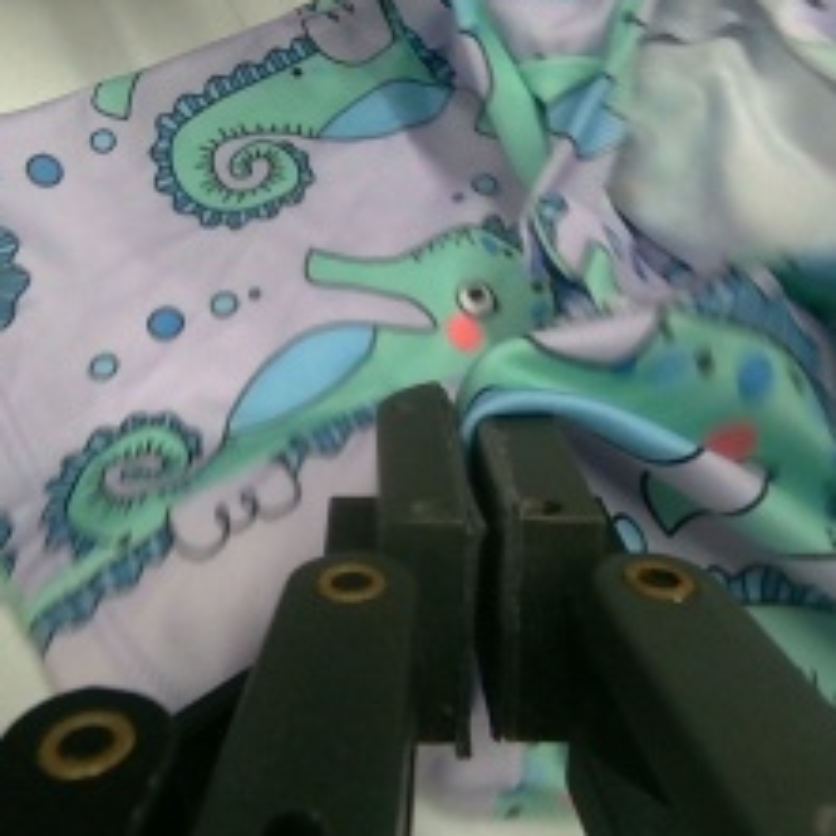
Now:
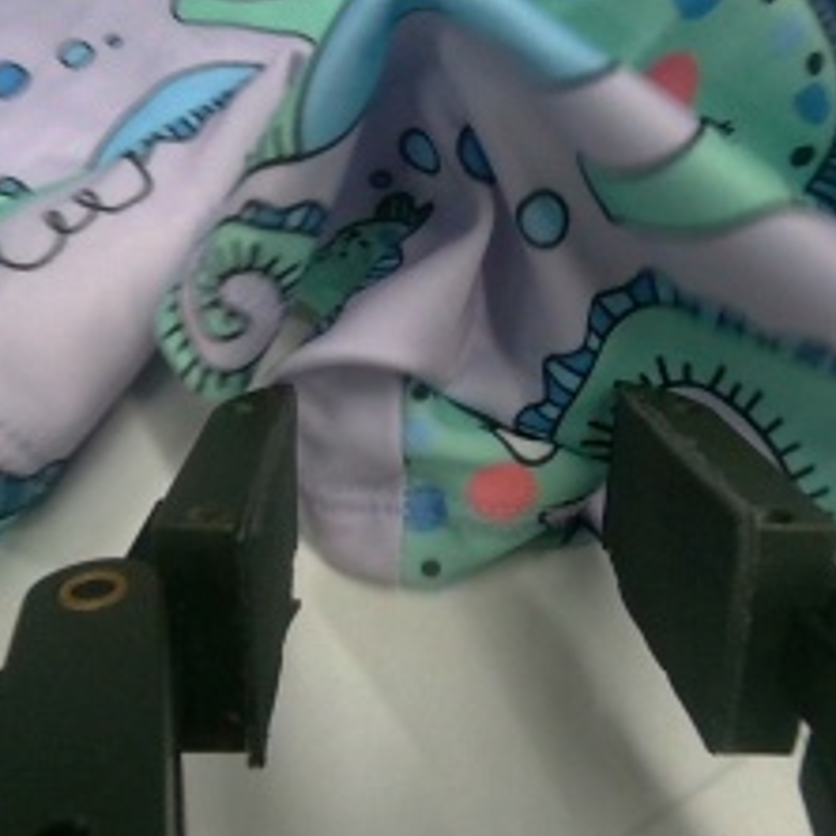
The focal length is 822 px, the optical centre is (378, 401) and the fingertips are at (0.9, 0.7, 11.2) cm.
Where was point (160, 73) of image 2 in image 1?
[294, 327]
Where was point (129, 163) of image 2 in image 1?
[284, 470]
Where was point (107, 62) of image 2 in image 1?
[249, 313]
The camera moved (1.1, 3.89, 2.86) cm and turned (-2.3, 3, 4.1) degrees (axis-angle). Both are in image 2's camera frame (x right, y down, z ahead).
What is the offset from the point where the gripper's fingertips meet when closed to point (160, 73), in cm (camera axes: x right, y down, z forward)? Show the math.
Match in image 1: (294, 327)
Lens distortion: small
Corrected for the turn = (294, 327) rotated by (2.3, -3, -4.1) degrees = (243, 301)
Parallax in y = 301 - 73 = 228 px
Pixels from centre = 301 - 401 = -100 px
Depth = (focal length × move down - pixels from centre × move ahead) / parallax = (822 × 3.89 - (-100) × 2.86) / 228 = (3197.58 - (-286)) / 228 = 3483.58 / 228 = 15.3 cm
Right of the camera = (x - centre x) × depth / focal length = (160 - 378) × 15.3 / 822 = -4.1 cm
Down from the camera = (y - centre y) × depth / focal length = (73 - 401) × 15.3 / 822 = -6.1 cm
Offset = (right, down, depth) - fingertips = (-4.1, -6.1, 15.3) - (0.9, 0.7, 11.2) = (-5.0, -6.8, 4.1) cm
Would the fingertips close on that exact spot? no
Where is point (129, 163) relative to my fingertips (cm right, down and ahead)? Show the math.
Match in image 1: (284, 470)
Lens distortion: small
Corrected for the turn = (284, 470) rotated by (2.3, -3, -4.1) degrees = (244, 445)
Parallax in y = 445 - 163 = 282 px
Pixels from centre = 445 - 401 = 44 px
Depth = (focal length × move down - pixels from centre × move ahead) / parallax = (822 × 3.89 - 44 × 2.86) / 282 = (3197.58 - 125.84) / 282 = 3071.74 / 282 = 10.9 cm
Right of the camera = (x - centre x) × depth / focal length = (129 - 378) × 10.9 / 822 = -3.3 cm
Down from the camera = (y - centre y) × depth / focal length = (163 - 401) × 10.9 / 822 = -3.2 cm
Offset = (right, down, depth) - fingertips = (-3.3, -3.2, 10.9) - (0.9, 0.7, 11.2) = (-4.2, -3.9, -0.3) cm
Would the fingertips close on that exact spot? no
